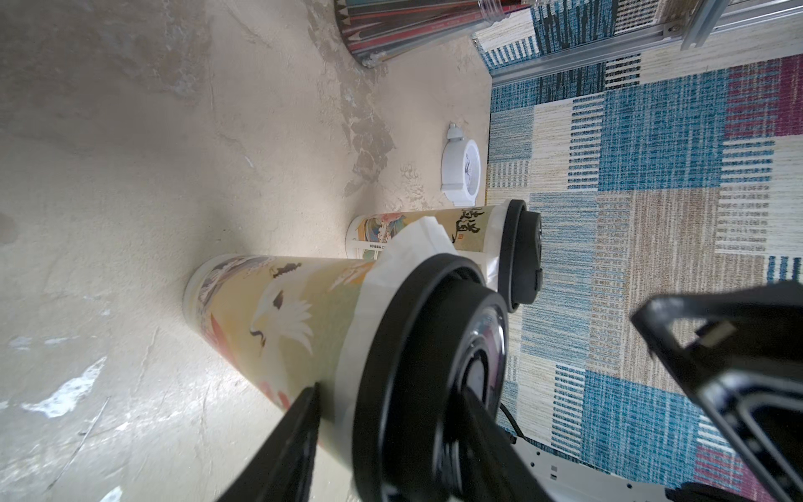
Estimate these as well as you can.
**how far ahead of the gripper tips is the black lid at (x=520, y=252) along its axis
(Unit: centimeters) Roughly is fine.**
approximately 14 cm

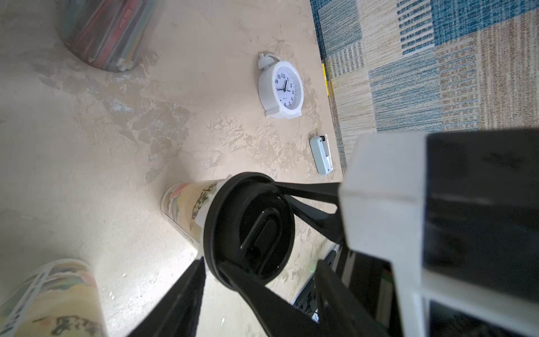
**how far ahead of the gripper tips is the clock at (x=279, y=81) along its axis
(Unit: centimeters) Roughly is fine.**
approximately 36 cm

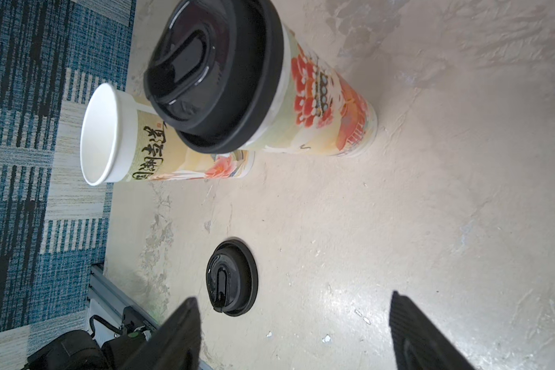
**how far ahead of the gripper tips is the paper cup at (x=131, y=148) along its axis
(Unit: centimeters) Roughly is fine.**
approximately 16 cm

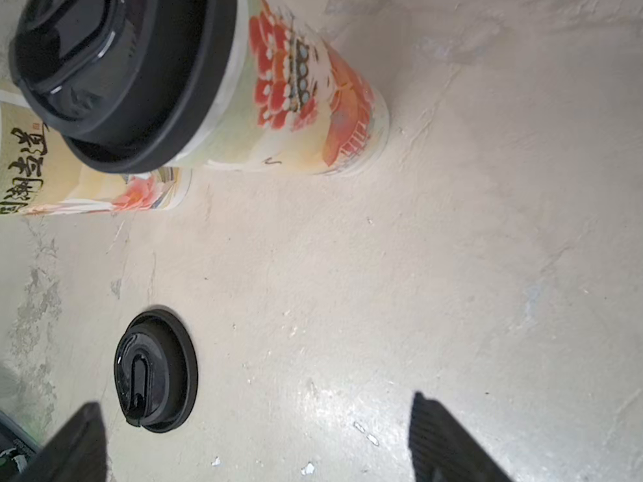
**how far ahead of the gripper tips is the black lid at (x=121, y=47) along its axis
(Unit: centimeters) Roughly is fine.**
approximately 7 cm

